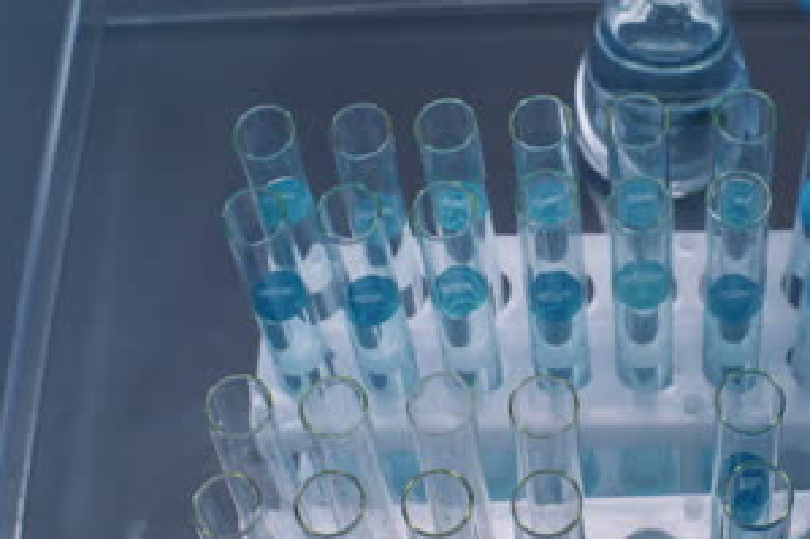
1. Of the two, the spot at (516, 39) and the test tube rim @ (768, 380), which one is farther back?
My answer is the spot at (516, 39).
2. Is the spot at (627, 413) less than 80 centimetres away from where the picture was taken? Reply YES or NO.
YES
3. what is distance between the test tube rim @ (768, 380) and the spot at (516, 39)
Just about 17.9 centimetres.
